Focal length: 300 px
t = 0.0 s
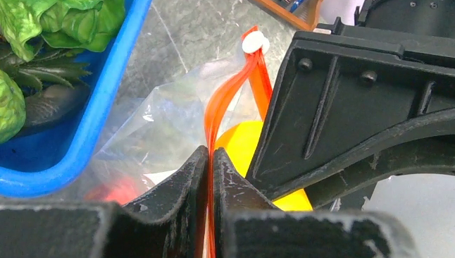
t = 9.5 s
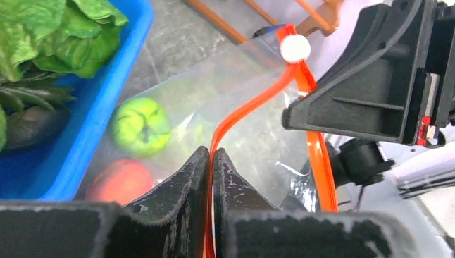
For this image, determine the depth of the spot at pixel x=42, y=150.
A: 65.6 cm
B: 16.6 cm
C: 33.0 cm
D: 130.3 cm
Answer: C: 33.0 cm
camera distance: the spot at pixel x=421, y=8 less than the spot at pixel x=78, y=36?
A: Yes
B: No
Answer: A: Yes
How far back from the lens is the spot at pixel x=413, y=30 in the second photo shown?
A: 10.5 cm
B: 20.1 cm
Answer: B: 20.1 cm
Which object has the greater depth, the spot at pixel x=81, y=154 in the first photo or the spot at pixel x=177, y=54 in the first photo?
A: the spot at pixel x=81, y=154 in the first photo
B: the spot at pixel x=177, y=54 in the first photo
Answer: B: the spot at pixel x=177, y=54 in the first photo
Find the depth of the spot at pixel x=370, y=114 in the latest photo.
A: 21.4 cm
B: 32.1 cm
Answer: A: 21.4 cm
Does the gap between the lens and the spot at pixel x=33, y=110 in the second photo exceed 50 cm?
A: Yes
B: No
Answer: B: No
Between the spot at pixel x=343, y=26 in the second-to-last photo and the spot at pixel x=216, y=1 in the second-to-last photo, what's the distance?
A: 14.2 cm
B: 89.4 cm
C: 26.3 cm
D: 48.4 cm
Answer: D: 48.4 cm
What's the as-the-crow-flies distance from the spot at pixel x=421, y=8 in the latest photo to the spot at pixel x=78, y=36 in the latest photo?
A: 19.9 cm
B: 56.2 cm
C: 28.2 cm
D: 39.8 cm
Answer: C: 28.2 cm
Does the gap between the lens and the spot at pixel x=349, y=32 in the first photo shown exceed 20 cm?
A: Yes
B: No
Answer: B: No
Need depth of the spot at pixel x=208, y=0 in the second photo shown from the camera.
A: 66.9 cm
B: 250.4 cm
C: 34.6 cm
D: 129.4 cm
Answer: A: 66.9 cm
